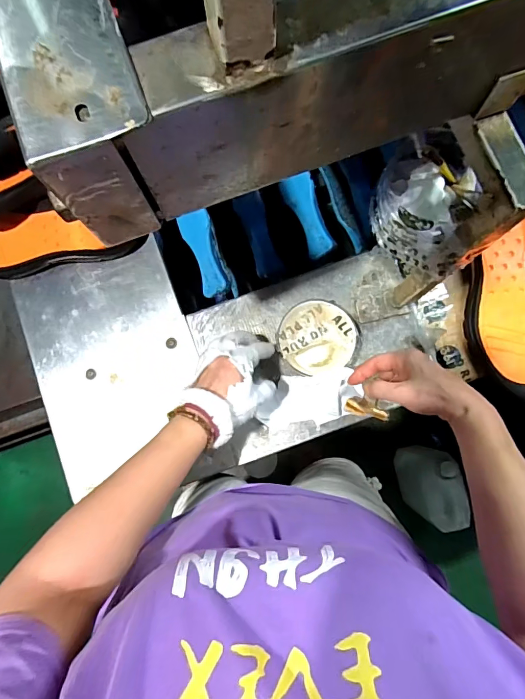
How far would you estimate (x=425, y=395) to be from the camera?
0.413 meters

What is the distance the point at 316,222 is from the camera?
0.692m

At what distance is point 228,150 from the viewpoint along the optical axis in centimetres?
22.7

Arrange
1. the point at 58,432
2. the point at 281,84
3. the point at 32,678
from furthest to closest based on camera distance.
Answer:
the point at 58,432 → the point at 32,678 → the point at 281,84

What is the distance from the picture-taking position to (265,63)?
18.7 cm

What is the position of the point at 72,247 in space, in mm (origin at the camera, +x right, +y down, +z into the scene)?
(-294, -158, 618)

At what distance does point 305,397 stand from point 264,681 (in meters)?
0.410

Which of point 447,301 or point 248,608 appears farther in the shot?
point 447,301

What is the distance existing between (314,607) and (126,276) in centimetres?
53.2

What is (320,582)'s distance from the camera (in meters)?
0.246

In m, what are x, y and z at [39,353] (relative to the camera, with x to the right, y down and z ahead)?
(-0.339, 0.007, 0.606)

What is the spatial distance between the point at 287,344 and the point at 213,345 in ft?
0.332

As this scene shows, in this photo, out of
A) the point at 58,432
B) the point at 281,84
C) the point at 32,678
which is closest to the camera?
the point at 281,84

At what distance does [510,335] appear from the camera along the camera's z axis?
0.564m

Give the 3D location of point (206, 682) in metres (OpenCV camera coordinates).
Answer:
(-0.027, 0.158, 0.189)

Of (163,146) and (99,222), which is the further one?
(99,222)

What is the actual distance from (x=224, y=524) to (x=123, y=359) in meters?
0.327

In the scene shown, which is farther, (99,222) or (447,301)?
(447,301)

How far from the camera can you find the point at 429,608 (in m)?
0.234

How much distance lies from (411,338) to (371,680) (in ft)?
1.537

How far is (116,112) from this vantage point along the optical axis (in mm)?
185

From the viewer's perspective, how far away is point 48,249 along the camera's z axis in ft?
2.035

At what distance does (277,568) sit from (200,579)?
0.158 ft
